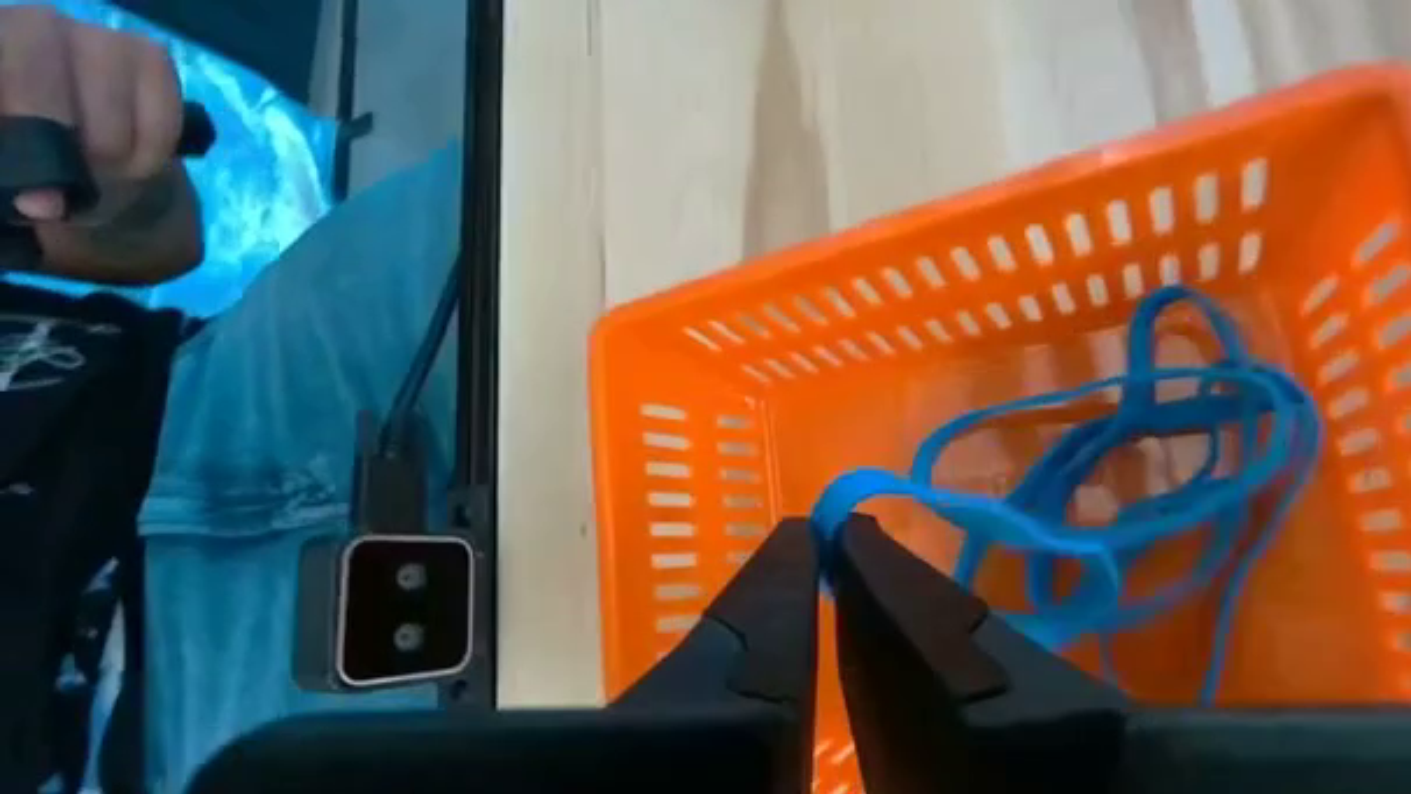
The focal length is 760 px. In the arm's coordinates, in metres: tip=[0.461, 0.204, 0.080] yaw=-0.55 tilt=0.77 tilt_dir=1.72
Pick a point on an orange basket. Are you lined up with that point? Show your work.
Orange basket: pixel (778, 376)
Spot straight below the gripper: (981, 556)
Error right in the image ≈ -0.047 m
Error up in the image ≈ 0.046 m
Image right, in the arm's axes = (cos(yaw), sin(yaw)) = (cos(-0.55), sin(-0.55)) = (0.853, -0.523)
Image up, in the arm's axes = (-sin(yaw), cos(yaw)) = (0.523, 0.853)
Move = error right × image right + error up × image up = -0.047 × (0.853, -0.523) + 0.046 × (0.523, 0.853) = (-0.016, 0.064) m
New position = tip + move = (0.461, 0.204) + (-0.016, 0.064) = (0.445, 0.268) m
Distance to move = √((-0.016)² + 0.064²) = 0.066 m
Lined up (within 0.02 m)? 0.066 ≥ 0.02, so no
